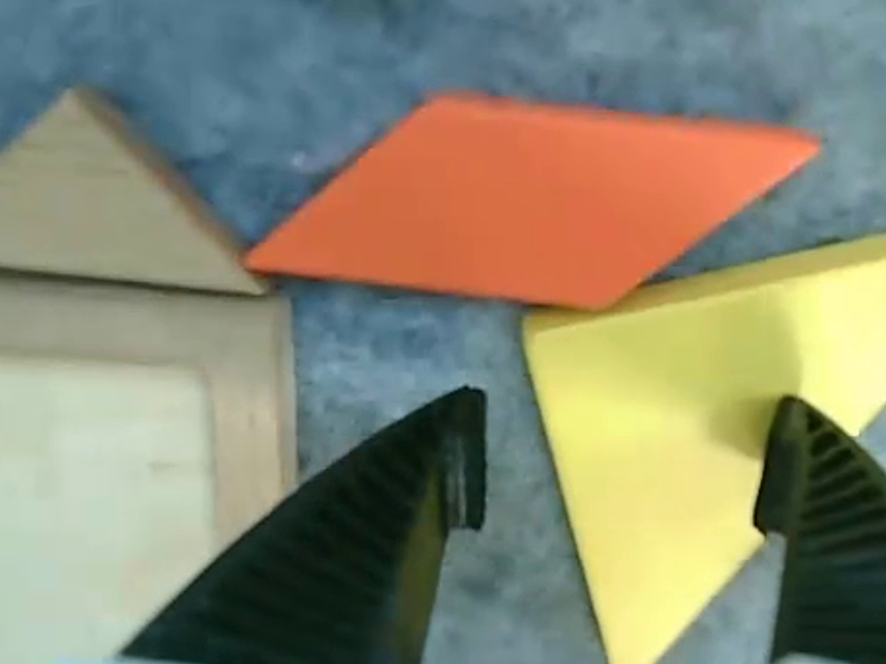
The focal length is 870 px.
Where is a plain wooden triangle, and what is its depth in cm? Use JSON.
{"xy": [87, 201], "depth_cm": 10.9}
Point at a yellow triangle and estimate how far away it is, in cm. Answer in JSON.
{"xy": [730, 369], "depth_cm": 11.6}
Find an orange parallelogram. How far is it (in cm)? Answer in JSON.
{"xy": [531, 197], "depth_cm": 10.4}
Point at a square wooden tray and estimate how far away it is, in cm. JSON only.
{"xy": [257, 369], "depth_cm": 11.8}
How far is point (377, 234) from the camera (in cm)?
10.6
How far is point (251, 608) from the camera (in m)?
0.082
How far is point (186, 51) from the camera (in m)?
0.106
